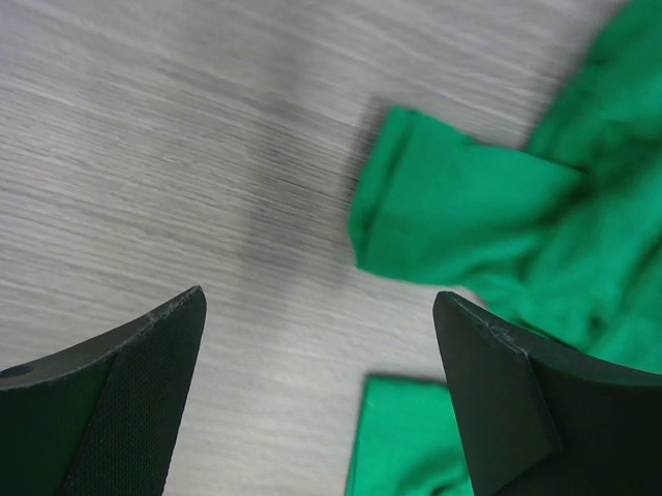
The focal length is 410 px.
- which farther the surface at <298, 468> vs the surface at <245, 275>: the surface at <298, 468>
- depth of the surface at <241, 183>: 17.6cm
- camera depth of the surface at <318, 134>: 17.4cm
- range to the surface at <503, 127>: 18.5cm
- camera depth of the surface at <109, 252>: 17.6cm
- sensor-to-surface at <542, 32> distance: 17.6cm
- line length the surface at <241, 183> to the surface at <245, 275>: 4.2cm
